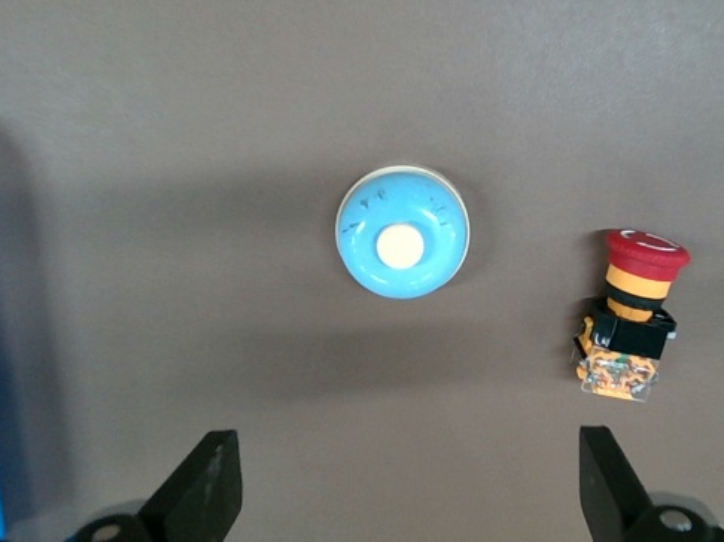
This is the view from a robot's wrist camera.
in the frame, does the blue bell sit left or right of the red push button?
left
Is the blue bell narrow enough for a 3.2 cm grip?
no
